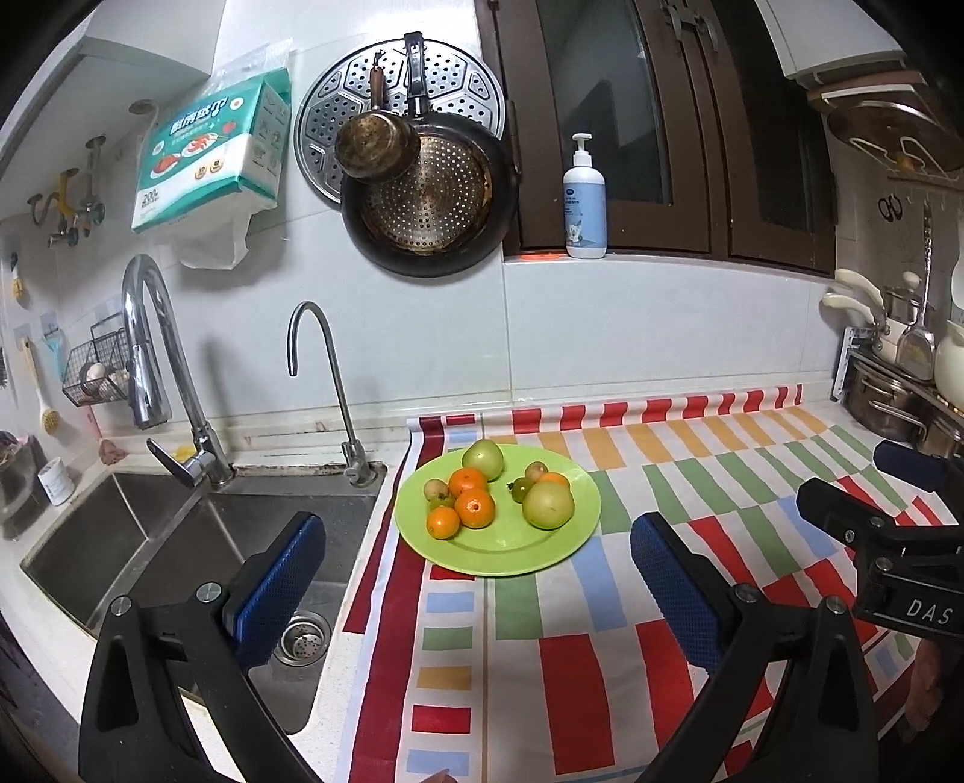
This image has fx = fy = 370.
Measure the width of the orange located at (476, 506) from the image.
38 millimetres
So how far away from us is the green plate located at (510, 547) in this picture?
340 millimetres
